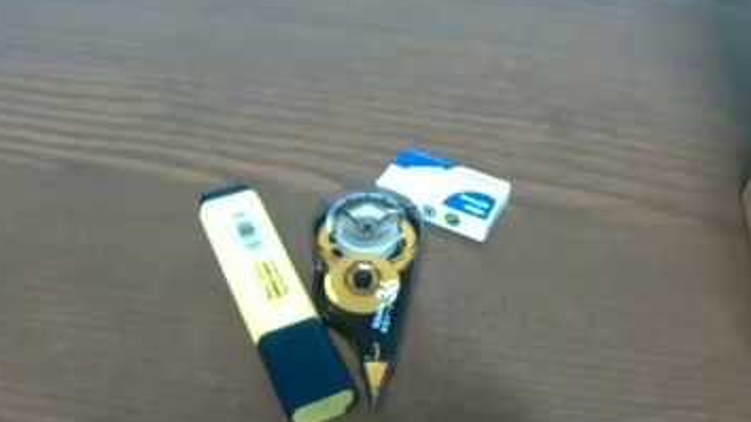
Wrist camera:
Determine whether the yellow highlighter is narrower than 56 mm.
yes
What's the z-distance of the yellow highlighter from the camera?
Close to 233 mm.
